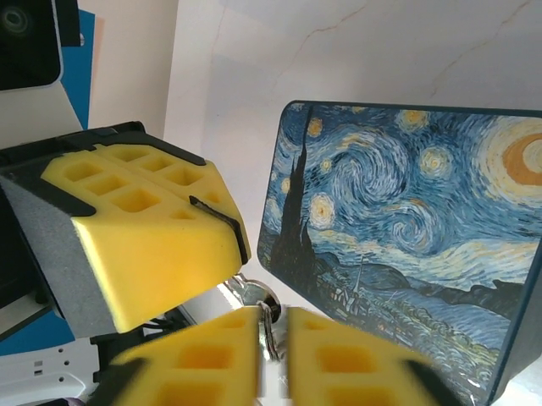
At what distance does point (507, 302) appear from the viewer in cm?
12.9

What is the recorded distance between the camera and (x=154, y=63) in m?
0.711

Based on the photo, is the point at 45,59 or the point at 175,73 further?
the point at 175,73

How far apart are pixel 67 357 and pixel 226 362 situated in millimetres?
458

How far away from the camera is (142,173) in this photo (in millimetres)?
102

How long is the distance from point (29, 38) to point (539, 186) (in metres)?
0.185

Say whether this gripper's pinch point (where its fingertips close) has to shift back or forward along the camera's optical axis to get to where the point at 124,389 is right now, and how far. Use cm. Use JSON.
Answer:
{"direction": "back", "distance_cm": 4.0}

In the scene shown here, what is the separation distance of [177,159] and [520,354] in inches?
6.44

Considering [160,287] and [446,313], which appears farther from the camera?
[446,313]

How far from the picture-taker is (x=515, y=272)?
12.7 cm

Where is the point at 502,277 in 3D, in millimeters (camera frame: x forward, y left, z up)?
(131, -92, -30)

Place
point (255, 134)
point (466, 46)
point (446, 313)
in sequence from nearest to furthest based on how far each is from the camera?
1. point (446, 313)
2. point (466, 46)
3. point (255, 134)

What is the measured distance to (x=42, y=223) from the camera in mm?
89

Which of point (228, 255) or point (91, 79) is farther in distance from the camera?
point (91, 79)

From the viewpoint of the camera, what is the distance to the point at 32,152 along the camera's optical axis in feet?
0.366

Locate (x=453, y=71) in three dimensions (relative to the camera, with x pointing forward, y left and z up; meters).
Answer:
(0.220, -0.123, 0.088)

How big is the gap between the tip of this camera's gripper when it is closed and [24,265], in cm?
9.2

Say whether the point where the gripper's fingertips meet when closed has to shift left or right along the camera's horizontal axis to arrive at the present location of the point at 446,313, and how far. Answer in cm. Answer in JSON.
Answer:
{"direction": "right", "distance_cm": 7.8}

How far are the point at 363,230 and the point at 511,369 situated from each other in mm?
87

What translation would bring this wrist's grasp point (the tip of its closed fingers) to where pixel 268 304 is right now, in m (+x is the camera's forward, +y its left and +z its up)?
(0.003, 0.002, 0.004)

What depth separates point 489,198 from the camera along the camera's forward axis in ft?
0.441

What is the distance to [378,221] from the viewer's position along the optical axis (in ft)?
0.582

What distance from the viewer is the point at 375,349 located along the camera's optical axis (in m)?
0.068

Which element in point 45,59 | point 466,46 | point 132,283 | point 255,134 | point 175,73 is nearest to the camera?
point 132,283

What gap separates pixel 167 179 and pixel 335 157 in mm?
125

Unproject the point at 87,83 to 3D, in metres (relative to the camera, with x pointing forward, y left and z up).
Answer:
(0.650, 0.358, 0.236)

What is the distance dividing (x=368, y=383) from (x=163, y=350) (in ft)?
0.130
